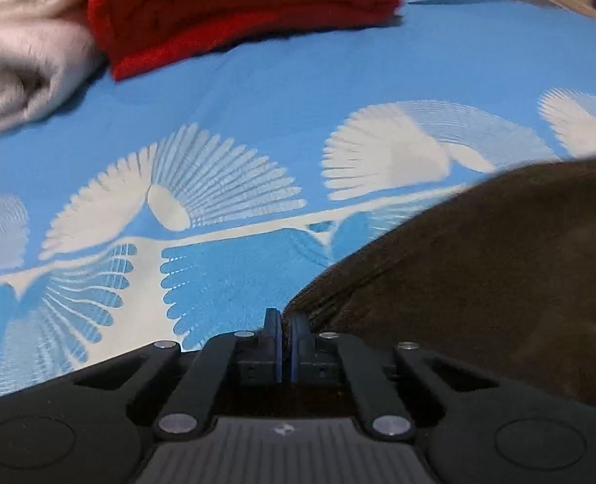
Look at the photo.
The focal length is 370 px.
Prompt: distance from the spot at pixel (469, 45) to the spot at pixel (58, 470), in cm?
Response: 70.3 cm.

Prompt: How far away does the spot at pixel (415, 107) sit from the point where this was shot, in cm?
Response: 39.8 cm.

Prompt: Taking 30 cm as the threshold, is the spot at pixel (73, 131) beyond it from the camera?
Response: Yes.

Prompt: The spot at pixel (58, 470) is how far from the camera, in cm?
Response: 4.1 cm.

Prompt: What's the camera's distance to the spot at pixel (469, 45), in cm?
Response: 52.4 cm.

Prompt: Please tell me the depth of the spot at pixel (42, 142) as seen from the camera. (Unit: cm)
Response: 45.9 cm.

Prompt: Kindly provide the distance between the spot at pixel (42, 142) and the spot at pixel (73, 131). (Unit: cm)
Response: 6.4 cm.

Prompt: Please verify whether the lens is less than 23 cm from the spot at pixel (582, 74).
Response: No.

